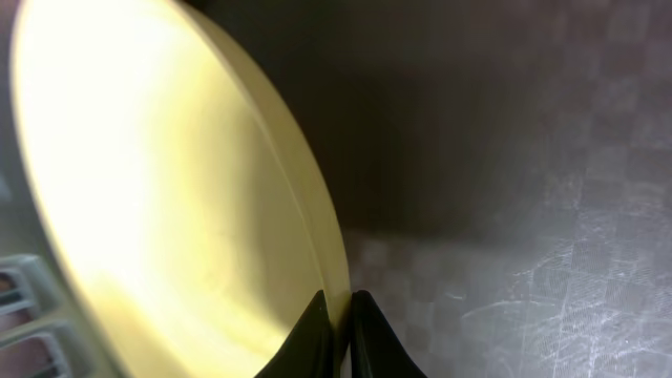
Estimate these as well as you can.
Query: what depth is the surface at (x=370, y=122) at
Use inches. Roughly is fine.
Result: 6 inches
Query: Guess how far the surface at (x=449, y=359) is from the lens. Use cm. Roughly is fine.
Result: 16 centimeters
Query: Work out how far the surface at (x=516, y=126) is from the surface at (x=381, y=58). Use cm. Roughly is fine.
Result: 7 centimeters
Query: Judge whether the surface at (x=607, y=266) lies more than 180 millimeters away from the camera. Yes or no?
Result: no
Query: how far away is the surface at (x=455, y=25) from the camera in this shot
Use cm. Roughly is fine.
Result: 14 centimeters
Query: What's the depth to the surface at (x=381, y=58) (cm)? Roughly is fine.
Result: 16 centimeters
